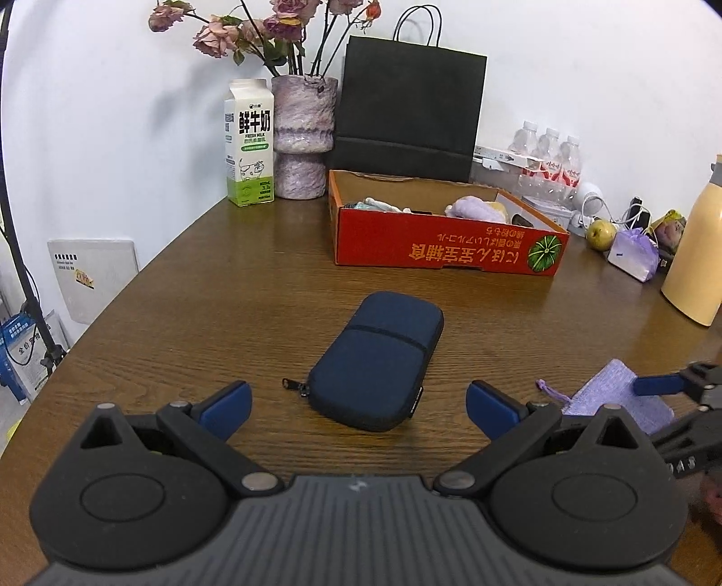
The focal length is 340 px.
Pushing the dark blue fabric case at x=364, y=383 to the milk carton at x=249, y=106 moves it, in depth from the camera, farther
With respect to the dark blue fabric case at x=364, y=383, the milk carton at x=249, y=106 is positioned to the left in the frame.
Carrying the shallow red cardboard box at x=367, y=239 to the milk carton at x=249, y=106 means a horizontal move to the left in the frame.
